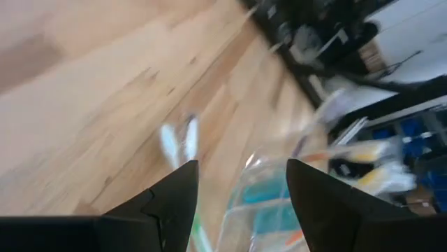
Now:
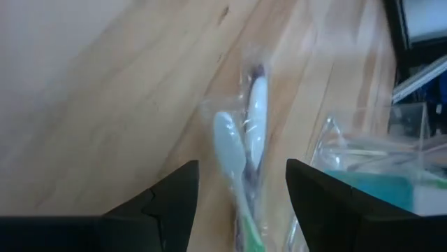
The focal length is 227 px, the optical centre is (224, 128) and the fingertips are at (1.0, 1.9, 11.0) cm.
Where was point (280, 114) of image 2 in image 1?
[210, 145]
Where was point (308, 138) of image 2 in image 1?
[235, 167]
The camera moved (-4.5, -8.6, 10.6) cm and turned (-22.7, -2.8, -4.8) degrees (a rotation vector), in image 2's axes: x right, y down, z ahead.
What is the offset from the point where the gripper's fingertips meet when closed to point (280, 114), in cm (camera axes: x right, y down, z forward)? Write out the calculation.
Same point in image 1: (210, 145)
Lens distortion: small
Without the rotation = (210, 145) rotated by (22.7, 2.8, 4.8) degrees = (223, 52)
Parallax in y = 52 − 114 = -62 px
Pixels from centre = 52 − 128 = -76 px
Depth = (focal length × move down − pixels from centre × move ahead) / parallax = (227 × (-8.6) − (-76) × 10.6) / (-62) = (-1952.2 − (-805.6)) / (-62) = -1146.6 / (-62) = 18.5 cm
Right of the camera = (x − centre x) × depth / focal length = (280 − 224) × 18.5 / 227 = 4.6 cm
Down from the camera = (y − centre y) × depth / focal length = (114 − 128) × 18.5 / 227 = -1.1 cm
Offset = (right, down, depth) − fingertips = (4.6, -1.1, 18.5) − (1.0, 1.9, 11.0) = (3.6, -3.0, 7.5) cm
Would the fingertips close on that exact spot? no
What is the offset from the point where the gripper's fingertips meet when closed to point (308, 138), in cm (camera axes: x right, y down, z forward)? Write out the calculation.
Same point in image 1: (235, 167)
Lens distortion: small
Without the rotation = (235, 167) rotated by (22.7, 2.8, 4.8) degrees = (247, 77)
Parallax in x = 247 − 308 = -61 px
Pixels from centre = 247 − 224 = 23 px
Depth = (focal length × move right − pixels from centre × move ahead) / parallax = (227 × (-4.5) − 23 × 10.6) / (-61) = (-1021.5 − 243.8) / (-61) = -1265.3 / (-61) = 20.7 cm
Right of the camera = (x − centre x) × depth / focal length = (308 − 224) × 20.7 / 227 = 7.7 cm
Down from the camera = (y − centre y) × depth / focal length = (138 − 128) × 20.7 / 227 = 0.9 cm
Offset = (right, down, depth) − fingertips = (7.7, 0.9, 20.7) − (1.0, 1.9, 11.0) = (6.7, -1.0, 9.7) cm
Would the fingertips close on that exact spot? no
